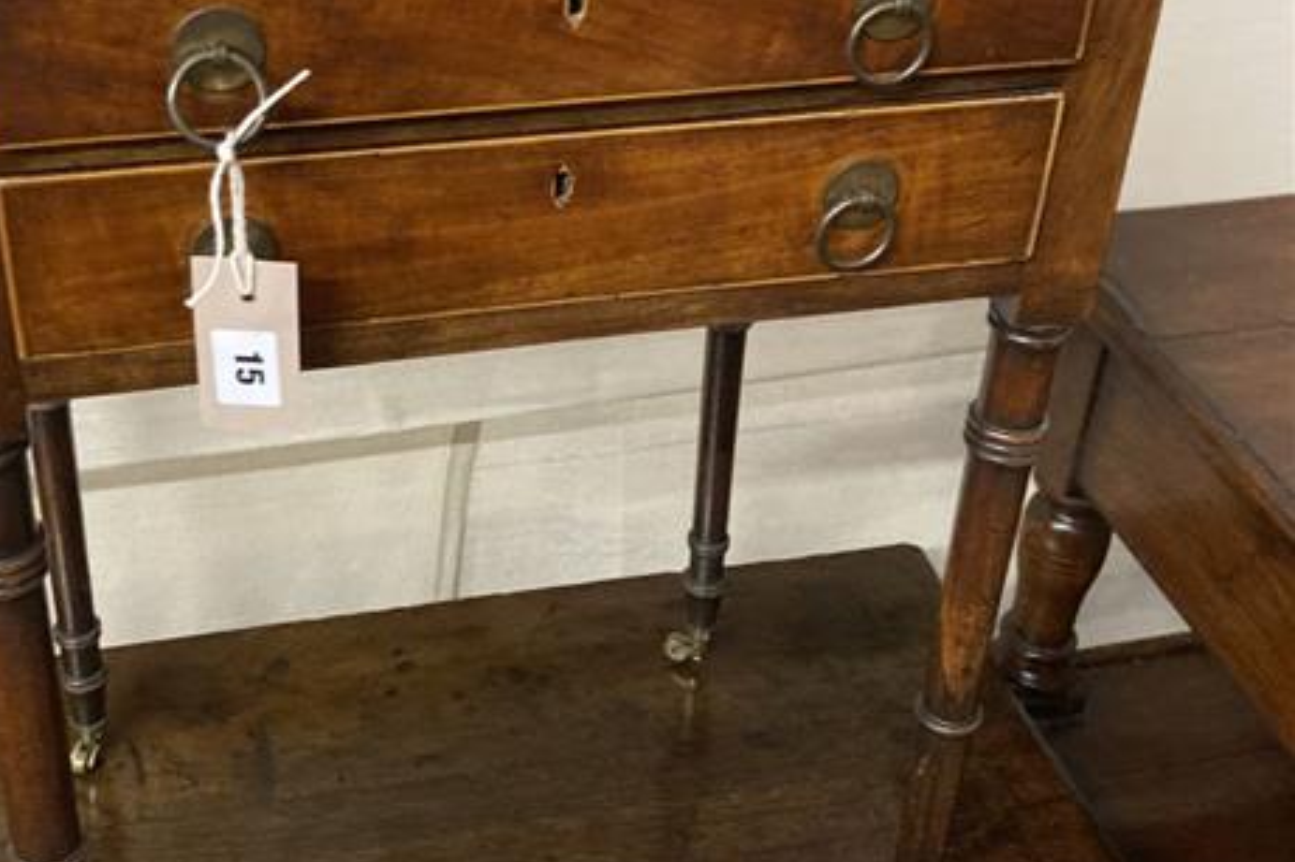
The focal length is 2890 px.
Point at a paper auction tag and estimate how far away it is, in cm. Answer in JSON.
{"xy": [245, 346], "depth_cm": 103.5}
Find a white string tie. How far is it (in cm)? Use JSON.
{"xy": [237, 197], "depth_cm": 99.4}
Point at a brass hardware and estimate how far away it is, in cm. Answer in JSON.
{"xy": [212, 63], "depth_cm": 98.1}
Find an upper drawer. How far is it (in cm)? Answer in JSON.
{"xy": [521, 23], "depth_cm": 100.9}
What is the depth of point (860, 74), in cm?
104.4
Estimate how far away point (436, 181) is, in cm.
103.8
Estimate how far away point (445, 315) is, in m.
1.070
